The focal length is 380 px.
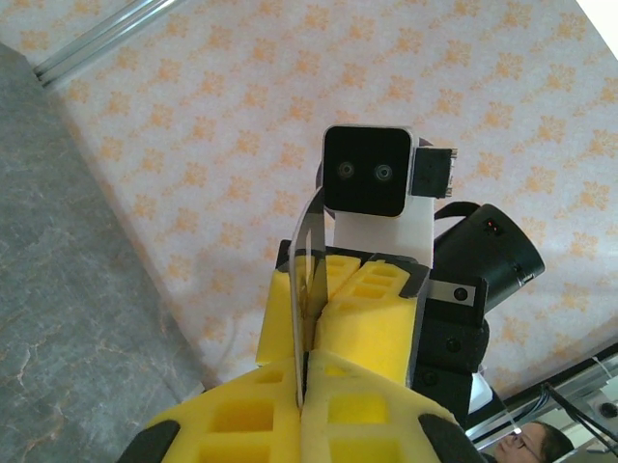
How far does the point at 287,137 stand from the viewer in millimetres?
744

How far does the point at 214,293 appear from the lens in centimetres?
74.9

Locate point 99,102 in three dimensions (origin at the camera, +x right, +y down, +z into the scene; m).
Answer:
(-0.424, -0.270, 0.782)

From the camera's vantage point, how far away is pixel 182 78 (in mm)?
766

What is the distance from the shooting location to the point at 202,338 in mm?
749

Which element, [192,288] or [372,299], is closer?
[372,299]

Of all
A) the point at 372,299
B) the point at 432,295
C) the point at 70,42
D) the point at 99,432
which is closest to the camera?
the point at 372,299

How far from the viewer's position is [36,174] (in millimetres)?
557

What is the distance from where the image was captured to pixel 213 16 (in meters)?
0.761

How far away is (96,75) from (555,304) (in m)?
1.010

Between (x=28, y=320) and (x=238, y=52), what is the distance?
0.597 meters

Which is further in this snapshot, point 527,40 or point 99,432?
point 527,40

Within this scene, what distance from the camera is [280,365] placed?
3.29 inches

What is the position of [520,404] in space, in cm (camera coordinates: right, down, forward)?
(38.9, 30.9, 67.5)

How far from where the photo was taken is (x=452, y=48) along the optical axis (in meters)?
0.717

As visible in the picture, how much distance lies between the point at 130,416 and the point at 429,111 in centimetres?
69.2

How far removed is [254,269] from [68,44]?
1.924 feet

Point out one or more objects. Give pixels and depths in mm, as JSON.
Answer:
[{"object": "card", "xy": [307, 241], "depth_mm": 94}]
